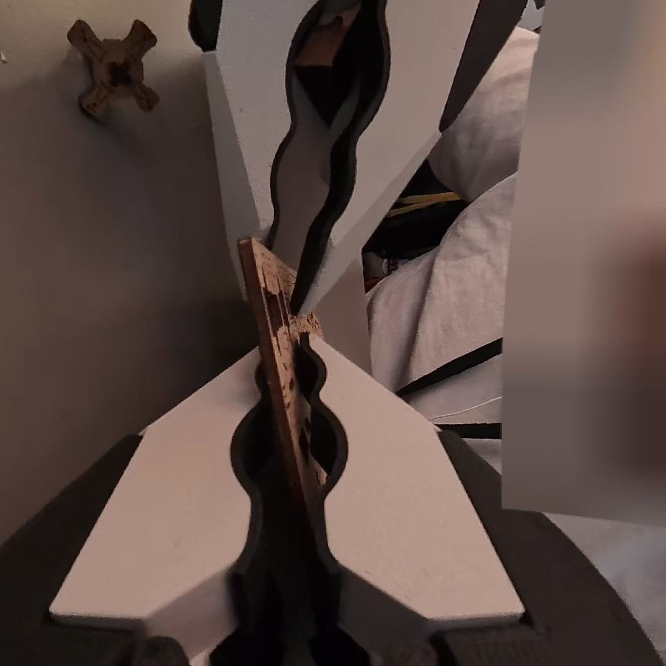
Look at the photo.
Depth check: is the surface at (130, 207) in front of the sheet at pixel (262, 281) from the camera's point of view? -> no
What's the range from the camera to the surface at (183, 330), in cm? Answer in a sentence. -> Seen from the camera, the surface at (183, 330) lies at a depth of 16.8cm.
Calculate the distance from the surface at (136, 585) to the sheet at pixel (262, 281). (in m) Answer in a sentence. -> The segment joining the surface at (136, 585) and the sheet at pixel (262, 281) has a length of 0.067m.
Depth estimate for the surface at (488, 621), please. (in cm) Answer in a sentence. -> In camera coordinates, the surface at (488, 621) has a depth of 6.1cm.
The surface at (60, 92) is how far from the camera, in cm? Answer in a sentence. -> The surface at (60, 92) is at a depth of 14.4cm.
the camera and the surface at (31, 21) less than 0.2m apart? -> yes
